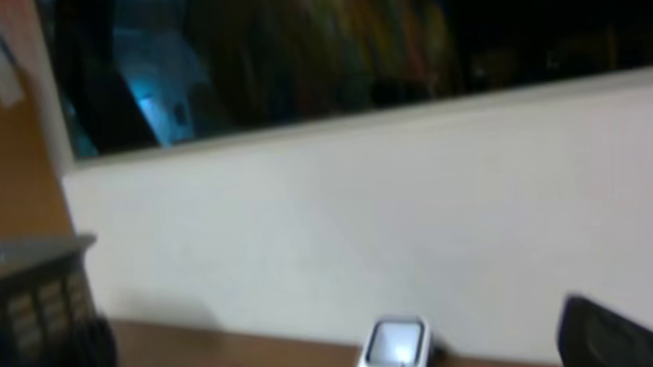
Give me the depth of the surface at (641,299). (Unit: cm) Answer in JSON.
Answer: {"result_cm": 54.0}
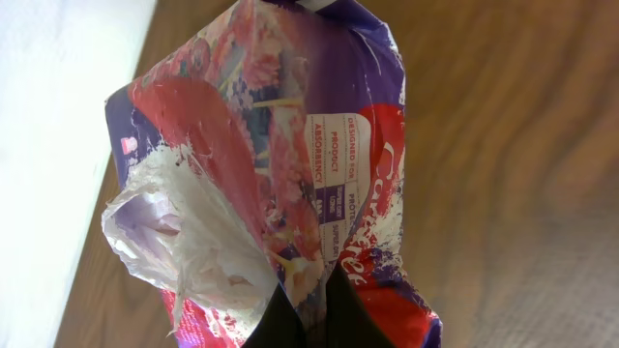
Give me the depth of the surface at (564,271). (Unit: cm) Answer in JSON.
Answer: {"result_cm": 16.6}
